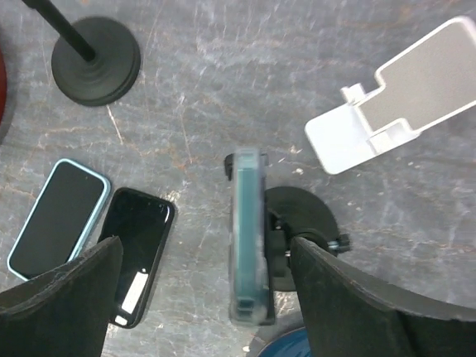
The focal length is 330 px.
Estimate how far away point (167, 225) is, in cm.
36.4
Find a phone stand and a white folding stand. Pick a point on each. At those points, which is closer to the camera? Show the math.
Phone stand: at (96, 60), depth ≈ 38.3 cm
White folding stand: at (427, 83), depth ≈ 25.5 cm
Depths: 25.5 < 38.3
Closer: white folding stand
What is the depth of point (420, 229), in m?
0.337
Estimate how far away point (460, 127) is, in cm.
34.0
